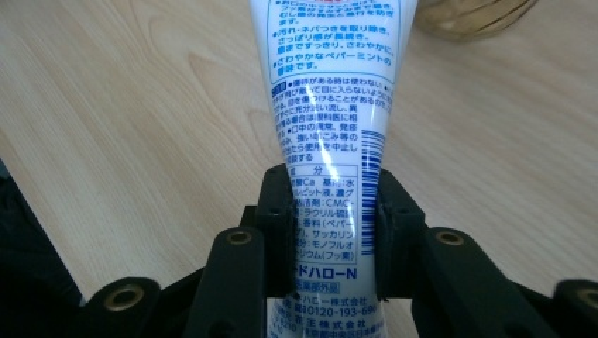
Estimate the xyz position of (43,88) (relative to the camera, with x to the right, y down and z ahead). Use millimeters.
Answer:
(-166, -52, 197)

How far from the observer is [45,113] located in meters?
0.192

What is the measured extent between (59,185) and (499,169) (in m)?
0.240

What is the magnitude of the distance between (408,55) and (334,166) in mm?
120

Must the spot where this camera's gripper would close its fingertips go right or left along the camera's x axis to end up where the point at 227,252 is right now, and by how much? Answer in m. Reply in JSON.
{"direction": "left", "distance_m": 0.024}

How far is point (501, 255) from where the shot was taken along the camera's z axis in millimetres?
140

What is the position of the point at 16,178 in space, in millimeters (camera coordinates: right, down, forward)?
(-169, 6, 182)

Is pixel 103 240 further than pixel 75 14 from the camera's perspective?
No

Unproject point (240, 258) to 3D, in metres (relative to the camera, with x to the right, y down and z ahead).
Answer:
(-0.012, 0.019, 0.063)

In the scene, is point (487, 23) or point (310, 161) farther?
point (487, 23)

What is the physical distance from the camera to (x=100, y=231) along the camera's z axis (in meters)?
0.167

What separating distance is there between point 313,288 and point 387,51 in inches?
2.64

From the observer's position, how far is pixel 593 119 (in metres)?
0.149

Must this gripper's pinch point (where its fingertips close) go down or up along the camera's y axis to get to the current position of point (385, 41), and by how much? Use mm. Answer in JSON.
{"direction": "up", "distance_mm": 41}

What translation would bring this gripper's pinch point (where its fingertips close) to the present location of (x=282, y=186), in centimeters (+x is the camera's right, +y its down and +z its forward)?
(-1.3, -0.1, -2.5)

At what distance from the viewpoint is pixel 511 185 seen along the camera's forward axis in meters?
0.147

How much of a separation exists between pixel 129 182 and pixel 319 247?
0.449ft

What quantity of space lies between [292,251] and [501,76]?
0.152 metres

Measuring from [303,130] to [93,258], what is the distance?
149mm

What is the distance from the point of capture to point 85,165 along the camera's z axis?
179 mm

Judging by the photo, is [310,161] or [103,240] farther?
[103,240]

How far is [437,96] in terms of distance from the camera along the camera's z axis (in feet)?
0.532

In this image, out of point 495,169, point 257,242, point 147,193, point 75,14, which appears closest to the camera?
point 257,242

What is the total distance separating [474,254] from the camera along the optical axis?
6.4cm

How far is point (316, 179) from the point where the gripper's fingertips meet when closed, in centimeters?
3.0

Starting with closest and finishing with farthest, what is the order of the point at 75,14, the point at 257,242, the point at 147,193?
the point at 257,242 < the point at 147,193 < the point at 75,14

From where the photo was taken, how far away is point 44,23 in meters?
0.211
